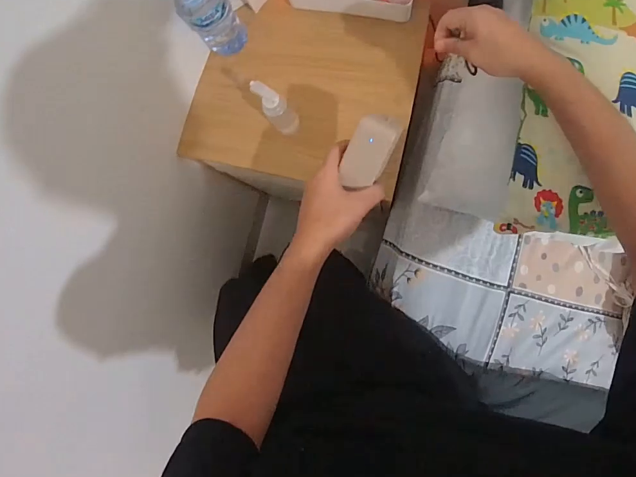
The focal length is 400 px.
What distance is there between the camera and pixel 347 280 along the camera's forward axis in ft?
2.313

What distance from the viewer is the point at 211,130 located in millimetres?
659

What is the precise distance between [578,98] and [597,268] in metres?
0.384

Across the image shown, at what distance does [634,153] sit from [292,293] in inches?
15.25

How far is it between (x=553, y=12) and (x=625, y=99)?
13.1 centimetres

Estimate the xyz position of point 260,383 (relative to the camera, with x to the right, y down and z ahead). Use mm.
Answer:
(-60, 153, 392)

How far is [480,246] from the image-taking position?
1.975ft

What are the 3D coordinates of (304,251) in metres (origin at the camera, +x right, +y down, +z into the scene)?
(-0.015, 0.014, 0.438)

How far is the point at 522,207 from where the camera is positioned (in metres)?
0.436

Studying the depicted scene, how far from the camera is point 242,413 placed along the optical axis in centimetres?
37.7

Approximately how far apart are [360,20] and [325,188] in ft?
1.268

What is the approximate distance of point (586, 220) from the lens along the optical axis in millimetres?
396

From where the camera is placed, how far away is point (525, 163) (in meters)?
0.419

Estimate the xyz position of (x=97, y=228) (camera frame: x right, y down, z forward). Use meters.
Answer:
(-0.322, -0.012, 0.516)

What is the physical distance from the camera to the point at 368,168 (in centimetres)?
45.9

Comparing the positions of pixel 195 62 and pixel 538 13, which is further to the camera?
pixel 195 62

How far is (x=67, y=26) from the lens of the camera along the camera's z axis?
388 mm

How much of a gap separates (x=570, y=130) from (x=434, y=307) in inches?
14.96

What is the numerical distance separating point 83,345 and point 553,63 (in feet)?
2.365
